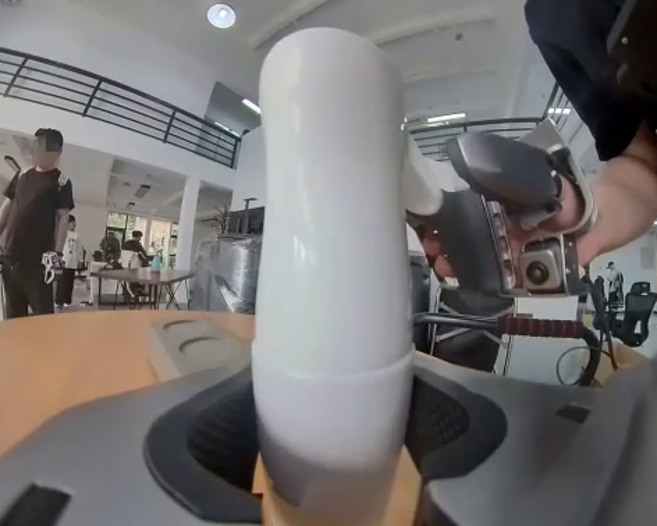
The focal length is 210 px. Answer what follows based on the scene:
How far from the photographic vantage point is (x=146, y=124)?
320.6 centimetres

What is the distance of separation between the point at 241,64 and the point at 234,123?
80.30 inches

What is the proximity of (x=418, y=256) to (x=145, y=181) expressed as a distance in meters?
6.575

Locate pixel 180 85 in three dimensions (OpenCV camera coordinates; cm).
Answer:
(-373.6, -442.6, 355.2)

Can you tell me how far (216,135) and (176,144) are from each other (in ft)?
4.233

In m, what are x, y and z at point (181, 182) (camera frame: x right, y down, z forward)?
(-3.837, -2.059, 4.574)

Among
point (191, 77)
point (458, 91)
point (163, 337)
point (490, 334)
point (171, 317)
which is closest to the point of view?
point (163, 337)

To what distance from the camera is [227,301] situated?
1477 mm

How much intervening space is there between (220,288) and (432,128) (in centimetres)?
576.1

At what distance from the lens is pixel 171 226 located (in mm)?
8132

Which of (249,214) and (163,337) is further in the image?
(249,214)

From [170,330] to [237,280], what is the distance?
45.89 inches

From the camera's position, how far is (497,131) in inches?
144.30

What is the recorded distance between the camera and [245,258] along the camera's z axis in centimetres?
148.6

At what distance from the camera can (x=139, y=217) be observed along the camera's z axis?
7000mm

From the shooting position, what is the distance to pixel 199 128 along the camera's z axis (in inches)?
165.58

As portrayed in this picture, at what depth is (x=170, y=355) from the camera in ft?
0.860

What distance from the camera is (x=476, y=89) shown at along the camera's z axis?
4868 mm

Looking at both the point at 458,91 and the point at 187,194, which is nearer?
the point at 187,194

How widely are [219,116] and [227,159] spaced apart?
7.242 ft

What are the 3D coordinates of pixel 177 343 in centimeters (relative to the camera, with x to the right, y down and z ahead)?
(-26.6, 14.5, 31.3)

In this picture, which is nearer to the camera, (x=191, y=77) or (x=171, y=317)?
(x=171, y=317)

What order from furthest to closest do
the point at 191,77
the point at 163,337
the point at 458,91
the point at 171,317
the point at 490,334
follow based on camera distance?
the point at 458,91 > the point at 191,77 > the point at 490,334 > the point at 171,317 > the point at 163,337
